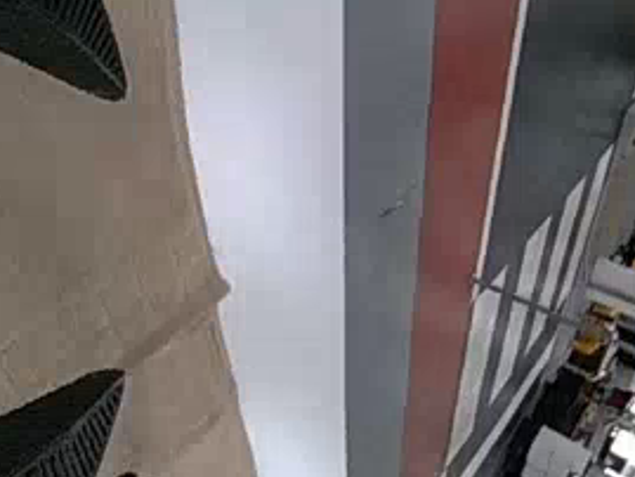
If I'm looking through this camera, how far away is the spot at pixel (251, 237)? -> Approximately 43.7 cm.
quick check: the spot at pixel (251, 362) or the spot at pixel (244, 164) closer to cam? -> The spot at pixel (244, 164) is the nearer one.
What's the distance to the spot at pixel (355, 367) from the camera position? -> It's roughly 260.0 cm from the lens.
